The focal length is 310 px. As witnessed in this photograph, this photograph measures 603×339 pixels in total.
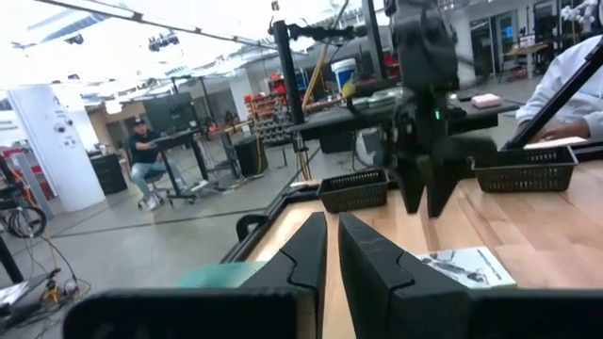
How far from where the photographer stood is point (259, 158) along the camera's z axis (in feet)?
14.880

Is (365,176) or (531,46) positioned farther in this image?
(531,46)

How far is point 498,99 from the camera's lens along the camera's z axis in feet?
3.329

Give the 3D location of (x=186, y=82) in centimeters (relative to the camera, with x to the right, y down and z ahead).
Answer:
(-193.6, -147.6, 498.1)

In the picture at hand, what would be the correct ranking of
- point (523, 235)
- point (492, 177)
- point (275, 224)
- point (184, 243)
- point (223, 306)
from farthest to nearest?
point (184, 243), point (275, 224), point (492, 177), point (523, 235), point (223, 306)

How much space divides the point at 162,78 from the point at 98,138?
144.0 centimetres

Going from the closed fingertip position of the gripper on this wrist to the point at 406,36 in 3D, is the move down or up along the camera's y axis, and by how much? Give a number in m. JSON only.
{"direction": "up", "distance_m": 0.173}

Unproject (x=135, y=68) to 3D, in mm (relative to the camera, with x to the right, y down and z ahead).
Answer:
(-2687, -1657, 4813)

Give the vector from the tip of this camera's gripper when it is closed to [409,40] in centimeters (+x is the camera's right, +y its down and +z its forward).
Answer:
(10.8, -16.7, 23.1)

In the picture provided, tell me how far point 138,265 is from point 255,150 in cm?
226.8

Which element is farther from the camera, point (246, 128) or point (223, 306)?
point (246, 128)

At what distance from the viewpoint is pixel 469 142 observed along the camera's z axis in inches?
13.04

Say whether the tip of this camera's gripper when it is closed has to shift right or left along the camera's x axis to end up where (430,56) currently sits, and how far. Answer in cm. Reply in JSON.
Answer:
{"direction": "right", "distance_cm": 12.7}

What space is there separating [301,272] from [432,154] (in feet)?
1.101

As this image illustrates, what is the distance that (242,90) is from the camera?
5.092 metres

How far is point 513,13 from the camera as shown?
4.139 meters

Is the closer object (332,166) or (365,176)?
(365,176)

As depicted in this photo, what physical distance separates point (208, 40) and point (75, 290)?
3911 mm

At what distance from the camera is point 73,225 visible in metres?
4.277

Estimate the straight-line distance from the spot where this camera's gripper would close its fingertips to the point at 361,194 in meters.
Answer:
0.542

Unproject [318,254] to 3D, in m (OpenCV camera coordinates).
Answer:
(0.003, 0.019, 0.072)

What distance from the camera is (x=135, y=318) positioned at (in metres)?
0.035

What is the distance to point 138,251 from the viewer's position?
9.623 feet

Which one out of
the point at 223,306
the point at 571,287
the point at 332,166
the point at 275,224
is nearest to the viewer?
the point at 223,306

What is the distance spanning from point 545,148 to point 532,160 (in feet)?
0.101

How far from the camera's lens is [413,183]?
438 mm

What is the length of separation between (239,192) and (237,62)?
7.617ft
